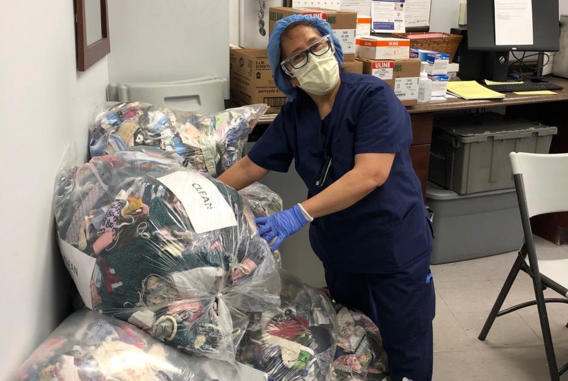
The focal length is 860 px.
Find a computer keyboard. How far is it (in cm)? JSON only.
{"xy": [524, 87], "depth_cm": 424.3}
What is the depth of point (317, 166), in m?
2.956
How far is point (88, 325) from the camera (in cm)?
242.8
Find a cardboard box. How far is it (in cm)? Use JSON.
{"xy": [331, 17], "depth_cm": 359.1}
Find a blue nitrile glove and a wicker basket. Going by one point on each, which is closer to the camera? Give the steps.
Blue nitrile glove: at (281, 225), depth ≈ 272.5 cm
Wicker basket: at (435, 43), depth ≈ 430.2 cm
Compare the depths: 272.5 < 430.2
Closer to the camera: blue nitrile glove
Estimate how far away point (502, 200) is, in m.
4.256
